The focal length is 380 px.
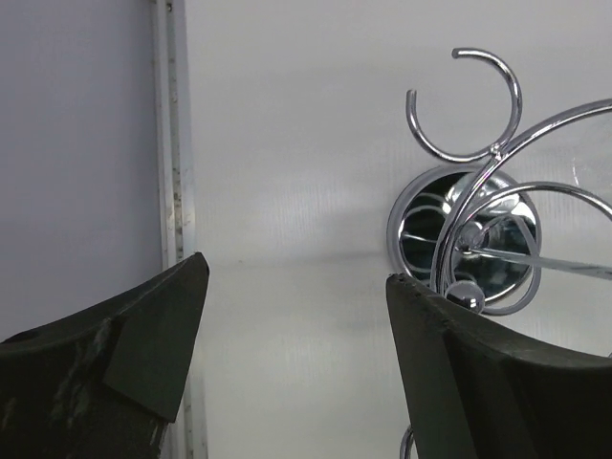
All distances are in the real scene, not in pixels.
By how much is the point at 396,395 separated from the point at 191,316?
0.328m

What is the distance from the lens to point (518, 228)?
0.370 metres

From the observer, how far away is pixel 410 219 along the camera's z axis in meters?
0.378

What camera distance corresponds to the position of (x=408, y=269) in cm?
37.9

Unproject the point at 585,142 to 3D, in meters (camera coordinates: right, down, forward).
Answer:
(0.280, -0.092, 0.373)

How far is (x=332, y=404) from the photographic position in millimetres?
400

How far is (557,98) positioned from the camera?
0.374m

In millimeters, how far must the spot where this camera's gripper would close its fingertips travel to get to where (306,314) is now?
258

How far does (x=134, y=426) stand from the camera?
0.089m

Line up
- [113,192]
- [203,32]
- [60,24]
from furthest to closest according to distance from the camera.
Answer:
1. [203,32]
2. [113,192]
3. [60,24]

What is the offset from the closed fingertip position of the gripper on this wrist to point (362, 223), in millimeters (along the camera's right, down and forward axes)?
(63, -30, 242)

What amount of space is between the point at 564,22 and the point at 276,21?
0.953ft

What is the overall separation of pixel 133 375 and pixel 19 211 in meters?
0.271

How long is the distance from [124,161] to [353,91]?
0.243m

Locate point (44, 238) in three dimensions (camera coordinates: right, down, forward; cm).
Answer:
(-21.1, 0.4, 29.6)

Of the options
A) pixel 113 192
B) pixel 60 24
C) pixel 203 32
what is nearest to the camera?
pixel 60 24

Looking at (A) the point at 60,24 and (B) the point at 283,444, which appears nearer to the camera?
(A) the point at 60,24

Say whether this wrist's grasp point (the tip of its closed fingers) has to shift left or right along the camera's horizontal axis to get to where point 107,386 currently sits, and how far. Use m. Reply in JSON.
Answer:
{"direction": "left", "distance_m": 0.036}

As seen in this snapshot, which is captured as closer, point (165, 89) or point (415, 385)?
point (415, 385)

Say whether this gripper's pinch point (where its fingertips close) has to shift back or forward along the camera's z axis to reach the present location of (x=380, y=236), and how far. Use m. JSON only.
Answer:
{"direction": "forward", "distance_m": 0.242}

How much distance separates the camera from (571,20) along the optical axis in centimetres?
37.0

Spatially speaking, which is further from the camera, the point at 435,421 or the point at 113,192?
the point at 113,192

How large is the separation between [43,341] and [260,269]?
322 millimetres

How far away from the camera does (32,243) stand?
28.9 cm

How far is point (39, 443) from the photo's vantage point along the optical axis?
0.063 metres

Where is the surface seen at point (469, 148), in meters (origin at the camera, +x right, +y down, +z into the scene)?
(0.165, -0.087, 0.381)
